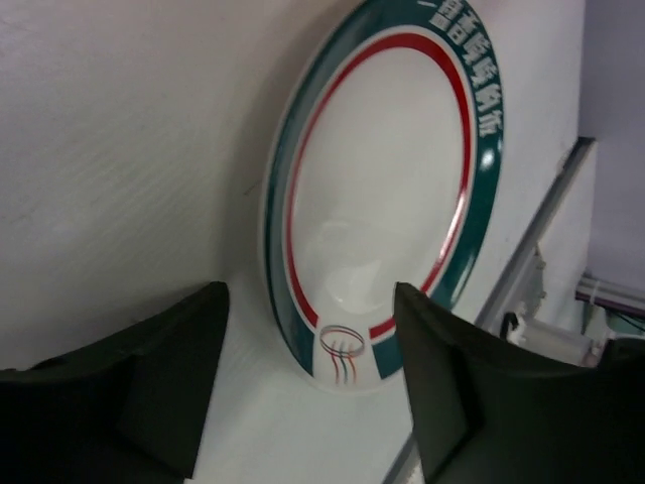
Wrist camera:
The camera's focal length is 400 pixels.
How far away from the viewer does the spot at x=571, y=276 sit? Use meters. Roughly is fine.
approx. 0.64 m

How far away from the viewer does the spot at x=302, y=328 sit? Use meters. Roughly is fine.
approx. 0.17 m

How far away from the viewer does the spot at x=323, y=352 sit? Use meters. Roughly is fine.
approx. 0.19 m

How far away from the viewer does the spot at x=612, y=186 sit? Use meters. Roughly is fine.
approx. 0.55 m

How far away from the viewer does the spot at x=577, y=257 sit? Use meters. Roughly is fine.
approx. 0.63 m

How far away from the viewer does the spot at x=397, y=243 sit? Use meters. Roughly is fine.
approx. 0.22 m

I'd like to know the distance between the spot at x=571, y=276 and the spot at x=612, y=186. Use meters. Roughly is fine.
approx. 0.16 m

